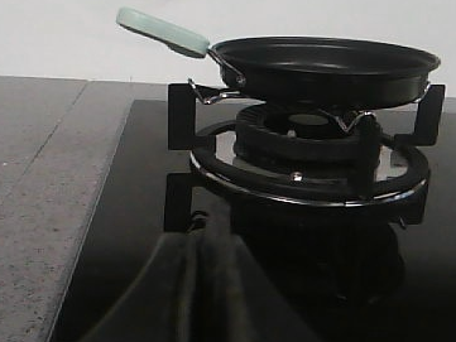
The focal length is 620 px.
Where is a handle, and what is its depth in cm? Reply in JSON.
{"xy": [182, 39], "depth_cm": 37.2}
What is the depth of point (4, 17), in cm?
69.8
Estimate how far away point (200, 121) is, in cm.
57.5
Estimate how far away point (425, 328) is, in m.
0.279
